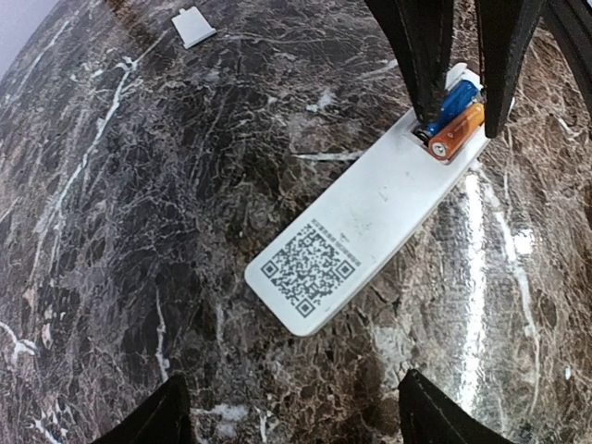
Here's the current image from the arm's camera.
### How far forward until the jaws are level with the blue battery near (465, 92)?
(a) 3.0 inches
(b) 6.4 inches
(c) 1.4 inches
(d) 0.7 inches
(a) 3.0 inches

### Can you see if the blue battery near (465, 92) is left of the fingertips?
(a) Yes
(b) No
(b) No

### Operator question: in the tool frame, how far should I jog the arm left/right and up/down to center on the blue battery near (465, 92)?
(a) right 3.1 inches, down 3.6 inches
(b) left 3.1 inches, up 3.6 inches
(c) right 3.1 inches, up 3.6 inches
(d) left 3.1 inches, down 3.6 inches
(c) right 3.1 inches, up 3.6 inches

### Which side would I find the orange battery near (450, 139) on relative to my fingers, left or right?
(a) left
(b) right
(b) right

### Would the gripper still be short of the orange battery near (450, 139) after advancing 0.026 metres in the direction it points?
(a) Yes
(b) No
(a) Yes

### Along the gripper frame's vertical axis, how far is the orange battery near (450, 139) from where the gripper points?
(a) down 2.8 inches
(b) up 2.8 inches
(b) up 2.8 inches

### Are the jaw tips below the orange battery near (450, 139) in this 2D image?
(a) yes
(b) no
(a) yes

